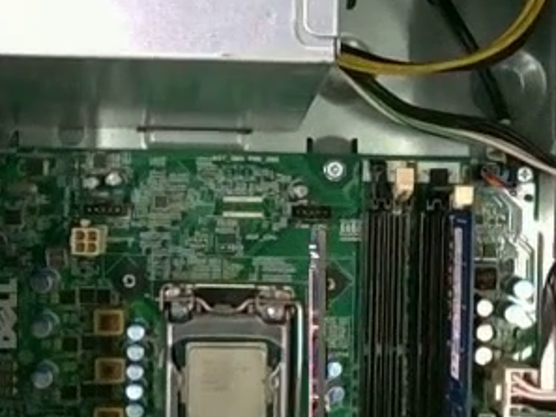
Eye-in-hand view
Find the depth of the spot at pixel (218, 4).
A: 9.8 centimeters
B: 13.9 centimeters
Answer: B
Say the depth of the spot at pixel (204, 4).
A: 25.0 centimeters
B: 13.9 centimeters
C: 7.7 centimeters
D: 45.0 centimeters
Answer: B
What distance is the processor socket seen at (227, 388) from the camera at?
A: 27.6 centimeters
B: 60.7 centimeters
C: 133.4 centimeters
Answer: A
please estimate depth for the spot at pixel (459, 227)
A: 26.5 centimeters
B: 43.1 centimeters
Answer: A
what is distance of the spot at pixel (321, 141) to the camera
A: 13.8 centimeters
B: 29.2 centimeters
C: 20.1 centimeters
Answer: B
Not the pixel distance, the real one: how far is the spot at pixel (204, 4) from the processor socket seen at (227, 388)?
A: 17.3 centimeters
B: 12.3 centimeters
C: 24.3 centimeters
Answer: A
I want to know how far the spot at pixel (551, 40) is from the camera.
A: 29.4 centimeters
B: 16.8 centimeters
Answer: A
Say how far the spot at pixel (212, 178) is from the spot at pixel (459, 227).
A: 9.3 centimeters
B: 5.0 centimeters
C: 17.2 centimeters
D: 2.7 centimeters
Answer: A
